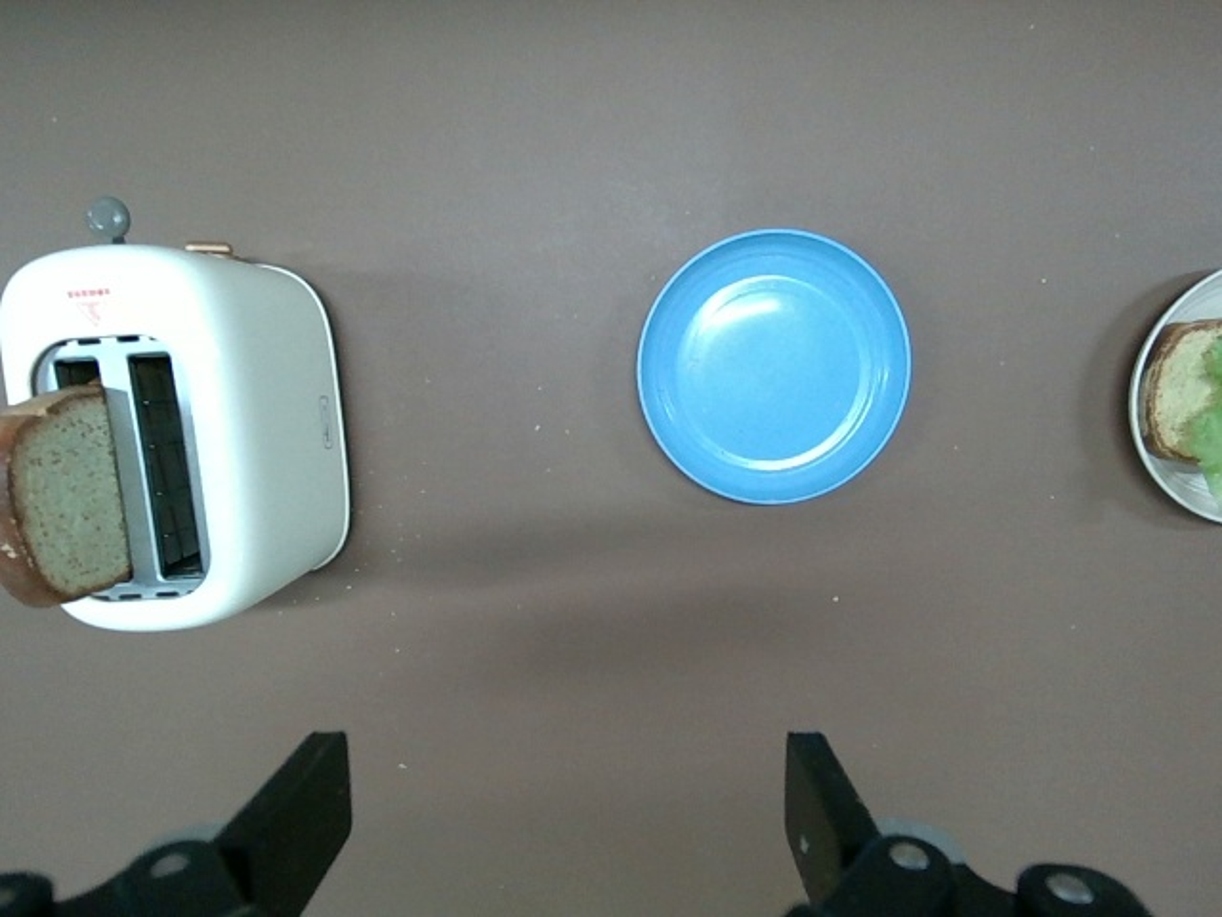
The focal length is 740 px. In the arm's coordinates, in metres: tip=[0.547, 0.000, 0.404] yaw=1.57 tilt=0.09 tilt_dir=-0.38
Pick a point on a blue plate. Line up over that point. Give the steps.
Blue plate: at (776, 363)
Going straight down, the gripper lands at: (621, 455)
Error right in the picture ≈ 0.117 m
Error up in the picture ≈ 0.068 m
Picture right, in the arm's axes = (cos(yaw), sin(yaw)) = (cos(1.57), sin(1.57)) = (0.001, 1.000)
Picture up, in the arm's axes = (-sin(yaw), cos(yaw)) = (-1.000, 0.001)
Move = error right · picture right + error up · picture up = 0.117 · (0.001, 1.000) + 0.068 · (-1.000, 0.001) = (-0.068, 0.117) m
Goal = tip + move = (0.547, 0.000) + (-0.068, 0.117) = (0.479, 0.117) m
Length of the move = √((-0.068)² + 0.117²) = 0.135 m
Lined up before moving (within 0.02 m)? 0.135 ≥ 0.02, so no
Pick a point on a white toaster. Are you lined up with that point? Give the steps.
White toaster: at (230, 449)
Going straight down, the gripper lands at: (621, 455)
Error right in the picture ≈ -0.217 m
Error up in the picture ≈ 0.032 m
Picture right, in the arm's axes = (cos(yaw), sin(yaw)) = (cos(1.57), sin(1.57)) = (0.001, 1.000)
Picture up, in the arm's axes = (-sin(yaw), cos(yaw)) = (-1.000, 0.001)
Move = error right · picture right + error up · picture up = -0.217 · (0.001, 1.000) + 0.032 · (-1.000, 0.001) = (-0.032, -0.217) m
Goal = tip + move = (0.547, 0.000) + (-0.032, -0.217) = (0.515, -0.217) m
Length of the move = √((-0.032)² + (-0.217)²) = 0.219 m
Lined up (within 0.02 m)? 0.219 ≥ 0.02, so no
